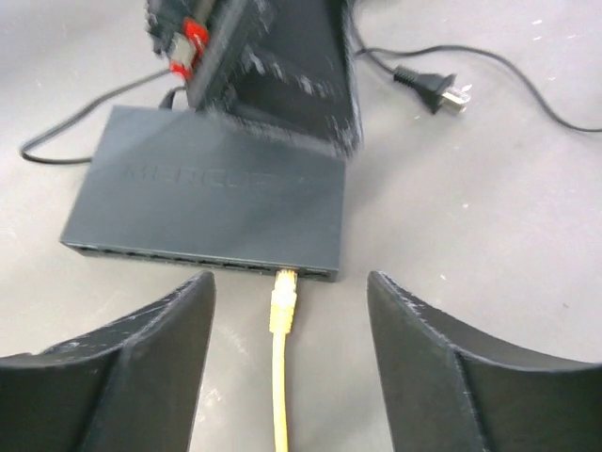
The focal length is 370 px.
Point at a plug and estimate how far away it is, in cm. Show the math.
Position in the image: (435, 89)
Edge pixels: (428, 108), (433, 73)
Size in pixels = √((433 - 428)² + (108 - 73)²) = 35 px
Physical size ≈ 2.5 cm
Distance = focal length · physical size / size in pixels = 370 · 2.5 / 35 = 26.4 cm
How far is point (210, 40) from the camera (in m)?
0.131
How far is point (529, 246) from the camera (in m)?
0.230
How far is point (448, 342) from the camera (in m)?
0.080
